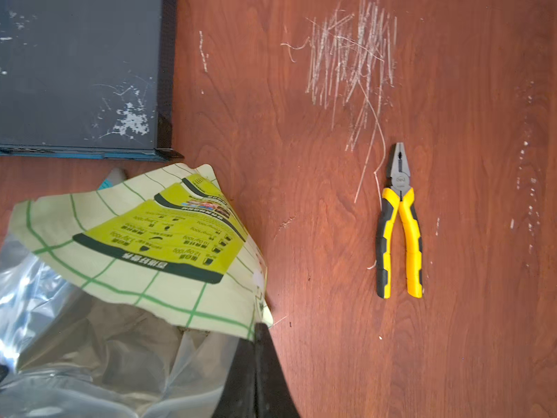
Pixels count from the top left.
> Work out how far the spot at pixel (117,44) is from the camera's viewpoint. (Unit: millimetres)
about 257 mm
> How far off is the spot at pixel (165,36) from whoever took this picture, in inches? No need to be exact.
about 11 in
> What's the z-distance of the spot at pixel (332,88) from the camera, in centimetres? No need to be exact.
about 32 cm
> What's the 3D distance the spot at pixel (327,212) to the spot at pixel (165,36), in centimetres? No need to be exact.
about 29 cm
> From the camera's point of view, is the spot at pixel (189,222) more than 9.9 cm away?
yes
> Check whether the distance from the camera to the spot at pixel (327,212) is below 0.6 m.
yes
